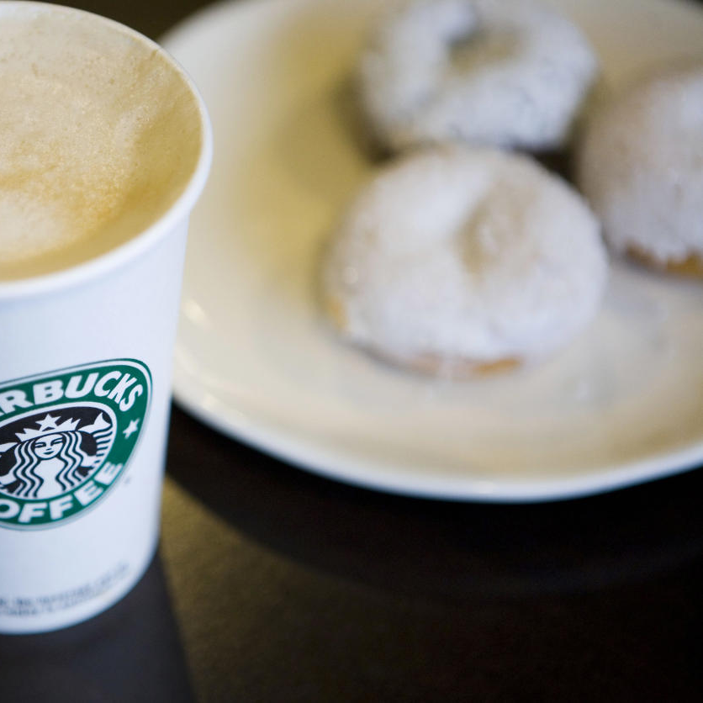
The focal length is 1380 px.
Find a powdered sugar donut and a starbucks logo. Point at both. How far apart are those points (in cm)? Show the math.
Powdered sugar donut: pixel (464, 263), depth ≈ 41.5 cm
Starbucks logo: pixel (37, 443), depth ≈ 27.8 cm
Gap across the image ≈ 12.3 cm
Depth gap = 41.5 - 27.8 = 13.7 cm
Straight-line distance = sqrt(gap across the image^2 + depth gap^2) = sqrt(12.3^2 + 13.7^2) = 18.4 cm
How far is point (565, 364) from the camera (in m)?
0.425
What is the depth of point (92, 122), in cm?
28.4
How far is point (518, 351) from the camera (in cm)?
40.8
